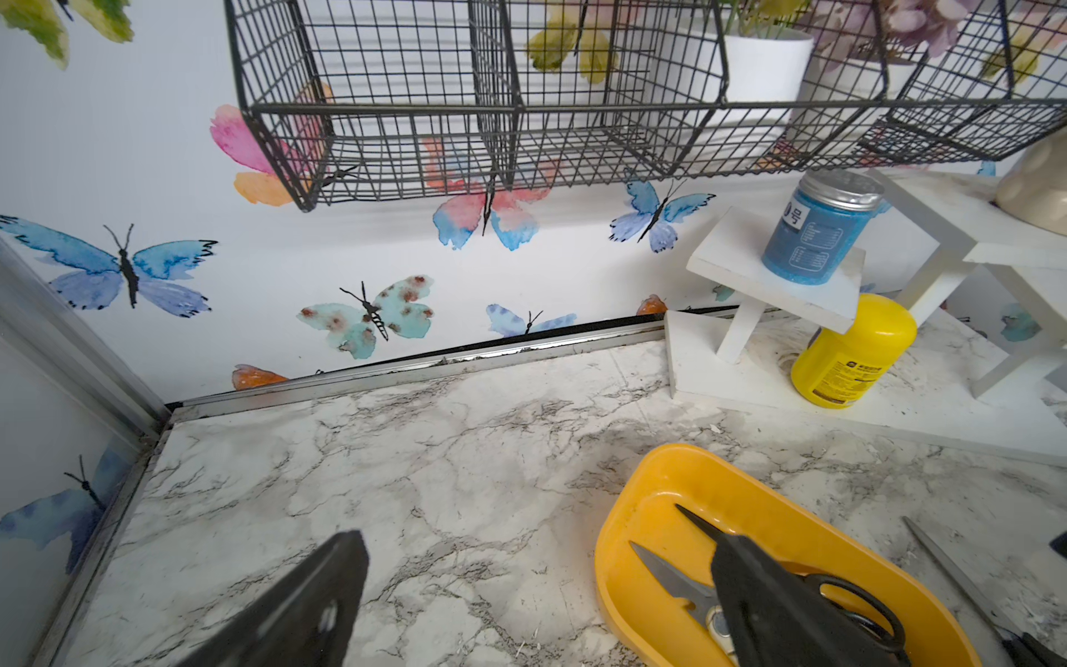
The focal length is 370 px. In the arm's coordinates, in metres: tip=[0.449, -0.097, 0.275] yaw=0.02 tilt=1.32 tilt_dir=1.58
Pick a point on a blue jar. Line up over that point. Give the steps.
Blue jar: pixel (820, 231)
Spot straight below the gripper: below the image
Offset right in the image ≈ 0.254 m
Offset up in the image ≈ 0.271 m
Image right, in the arm's axes = (cos(yaw), sin(yaw)) = (cos(0.02), sin(0.02)) = (1.000, 0.020)
Image up, in the arm's axes = (-sin(yaw), cos(yaw)) = (-0.020, 1.000)
Move = offset right × image right + offset up × image up = 0.254 × (1.000, 0.020) + 0.271 × (-0.020, 1.000) = (0.249, 0.276) m
New position = tip + move = (0.449, -0.097) + (0.249, 0.276) = (0.698, 0.179) m
Distance to move = √(0.249² + 0.276²) = 0.372 m
Lined up before moving (within 0.02 m)? 0.372 ≥ 0.02, so no
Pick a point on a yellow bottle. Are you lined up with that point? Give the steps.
Yellow bottle: pixel (849, 352)
Spot straight below the gripper: below the image
Offset right in the image ≈ 0.338 m
Offset up in the image ≈ 0.251 m
Image right, in the arm's axes = (cos(yaw), sin(yaw)) = (cos(0.02), sin(0.02)) = (1.000, 0.020)
Image up, in the arm's axes = (-sin(yaw), cos(yaw)) = (-0.020, 1.000)
Move = offset right × image right + offset up × image up = 0.338 × (1.000, 0.020) + 0.251 × (-0.020, 1.000) = (0.333, 0.258) m
New position = tip + move = (0.449, -0.097) + (0.333, 0.258) = (0.782, 0.161) m
Distance to move = √(0.333² + 0.258²) = 0.421 m
Lined up (within 0.02 m)? 0.421 ≥ 0.02, so no
